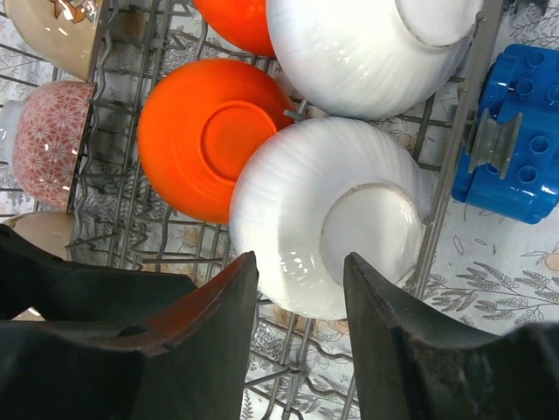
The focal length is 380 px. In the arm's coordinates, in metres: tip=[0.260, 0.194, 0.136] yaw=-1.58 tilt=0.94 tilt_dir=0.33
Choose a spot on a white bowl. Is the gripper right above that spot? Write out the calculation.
White bowl: pixel (332, 199)
Going straight down, the gripper lands at: (322, 254)
Gap right in the image ≈ 0.005 m
Gap up in the image ≈ 0.025 m
Image right, in the arm's axes = (cos(yaw), sin(yaw)) = (cos(-1.58), sin(-1.58)) = (-0.009, -1.000)
Image up, in the arm's axes = (-sin(yaw), cos(yaw)) = (1.000, -0.009)
Move = gap right · image right + gap up · image up = 0.005 · (-0.009, -1.000) + 0.025 · (1.000, -0.009) = (0.025, -0.005) m
New position = tip + move = (0.260, 0.194) + (0.025, -0.005) = (0.285, 0.189) m
Length of the move = √(0.025² + (-0.005)²) = 0.025 m
Lined up (within 0.02 m)? 0.025 ≥ 0.02, so no
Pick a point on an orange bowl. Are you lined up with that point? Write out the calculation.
Orange bowl: pixel (217, 105)
Going straight down, the gripper lands at: (322, 254)
Gap right in the image ≈ -0.067 m
Gap up in the image ≈ 0.077 m
Image right, in the arm's axes = (cos(yaw), sin(yaw)) = (cos(-1.58), sin(-1.58)) = (-0.009, -1.000)
Image up, in the arm's axes = (-sin(yaw), cos(yaw)) = (1.000, -0.009)
Move = gap right · image right + gap up · image up = -0.067 · (-0.009, -1.000) + 0.077 · (1.000, -0.009) = (0.078, 0.066) m
New position = tip + move = (0.260, 0.194) + (0.078, 0.066) = (0.338, 0.260) m
Length of the move = √(0.078² + 0.066²) = 0.102 m
Lined up (within 0.02 m)? 0.102 ≥ 0.02, so no
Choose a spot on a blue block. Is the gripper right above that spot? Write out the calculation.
Blue block: pixel (546, 83)
Going straight down, the gripper lands at: (322, 254)
Gap right in the image ≈ 0.099 m
Gap up in the image ≈ 0.090 m
Image right, in the arm's axes = (cos(yaw), sin(yaw)) = (cos(-1.58), sin(-1.58)) = (-0.009, -1.000)
Image up, in the arm's axes = (-sin(yaw), cos(yaw)) = (1.000, -0.009)
Move = gap right · image right + gap up · image up = 0.099 · (-0.009, -1.000) + 0.090 · (1.000, -0.009) = (0.089, -0.100) m
New position = tip + move = (0.260, 0.194) + (0.089, -0.100) = (0.349, 0.094) m
Length of the move = √(0.089² + (-0.100)²) = 0.134 m
Lined up (within 0.02 m)? 0.134 ≥ 0.02, so no
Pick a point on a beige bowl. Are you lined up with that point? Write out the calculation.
Beige bowl: pixel (54, 24)
Going straight down, the gripper lands at: (322, 254)
Gap right in the image ≈ -0.211 m
Gap up in the image ≈ 0.154 m
Image right, in the arm's axes = (cos(yaw), sin(yaw)) = (cos(-1.58), sin(-1.58)) = (-0.009, -1.000)
Image up, in the arm's axes = (-sin(yaw), cos(yaw)) = (1.000, -0.009)
Move = gap right · image right + gap up · image up = -0.211 · (-0.009, -1.000) + 0.154 · (1.000, -0.009) = (0.156, 0.210) m
New position = tip + move = (0.260, 0.194) + (0.156, 0.210) = (0.416, 0.404) m
Length of the move = √(0.156² + 0.210²) = 0.262 m
Lined up (within 0.02 m)? 0.262 ≥ 0.02, so no
